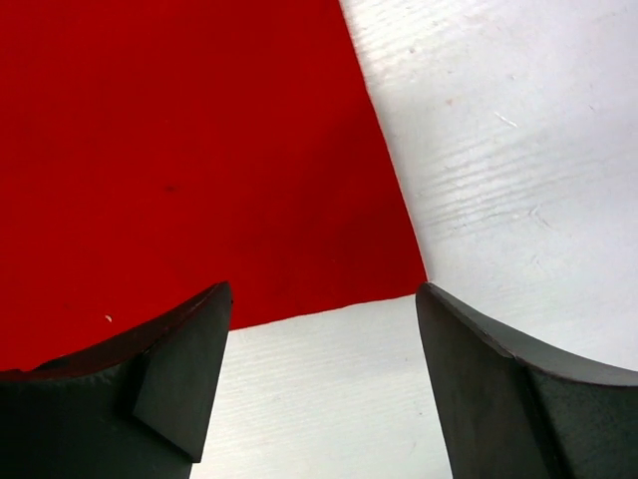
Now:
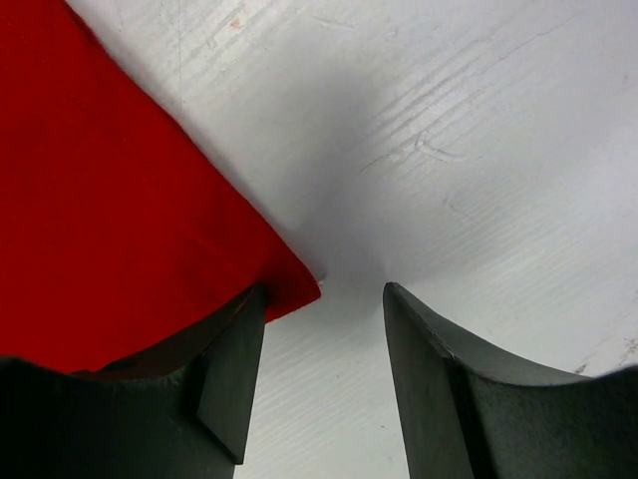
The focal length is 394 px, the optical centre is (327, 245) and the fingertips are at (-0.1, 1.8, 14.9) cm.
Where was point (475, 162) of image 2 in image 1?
[565, 237]
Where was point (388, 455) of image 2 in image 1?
[414, 441]
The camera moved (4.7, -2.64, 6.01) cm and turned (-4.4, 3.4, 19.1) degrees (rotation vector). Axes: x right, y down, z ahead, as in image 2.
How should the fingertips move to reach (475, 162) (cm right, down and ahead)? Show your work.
In image 1: (565, 237)
Lens distortion: too large to triangulate
Depth by eye ≈ 13.3 cm
Right of the camera = (x - centre x) × depth / focal length = (475 - 327) × 13.3 / 394 = 5.0 cm
Down from the camera = (y - centre y) × depth / focal length = (162 - 245) × 13.3 / 394 = -2.8 cm
Offset = (right, down, depth) - fingertips = (5.0, -2.8, 13.3) - (-0.1, 1.8, 14.9) = (5.1, -4.6, -1.6) cm
Would closing now pinch that exact spot? no
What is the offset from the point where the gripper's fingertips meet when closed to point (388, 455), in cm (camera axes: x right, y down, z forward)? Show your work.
In image 1: (414, 441)
Lens distortion: small
With the camera's turn undone = (414, 441) rotated by (4.4, -3.4, -19.1) degrees = (439, 369)
Disparity in y = 369 - 455 = -86 px
Pixels from centre = 369 - 245 = 124 px
Depth = (focal length × move down - pixels from centre × move ahead) / disparity = (394 × (-2.64) - 124 × 6.01) / (-86) = (-1040.16 - 745.24) / (-86) = -1785.4 / (-86) = 20.8 cm
Right of the camera = (x - centre x) × depth / focal length = (388 - 327) × 20.8 / 394 = 3.2 cm
Down from the camera = (y - centre y) × depth / focal length = (455 - 245) × 20.8 / 394 = 11.1 cm
Offset = (right, down, depth) - fingertips = (3.2, 11.1, 20.8) - (-0.1, 1.8, 14.9) = (3.3, 9.3, 5.9) cm
Would closing now pinch that exact spot? no
